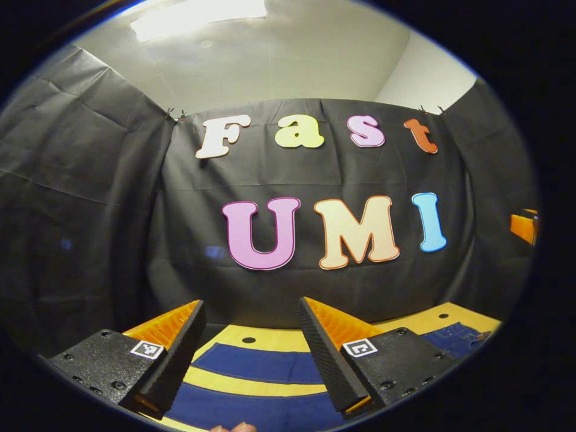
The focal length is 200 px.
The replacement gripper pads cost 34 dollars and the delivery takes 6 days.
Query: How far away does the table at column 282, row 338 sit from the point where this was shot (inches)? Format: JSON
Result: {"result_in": 24.8}
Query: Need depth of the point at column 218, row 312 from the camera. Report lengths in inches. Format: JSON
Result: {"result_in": 25.3}
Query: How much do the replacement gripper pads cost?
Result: 34 dollars
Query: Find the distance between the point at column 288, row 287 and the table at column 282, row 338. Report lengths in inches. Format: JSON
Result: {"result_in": 10.3}
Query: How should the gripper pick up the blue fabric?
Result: Pinch an edge and lift gently
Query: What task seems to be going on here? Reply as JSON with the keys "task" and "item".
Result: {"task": "handling or folding clothing", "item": "blue garment"}
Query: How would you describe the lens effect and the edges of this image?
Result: Fisheye distortion with dark edges
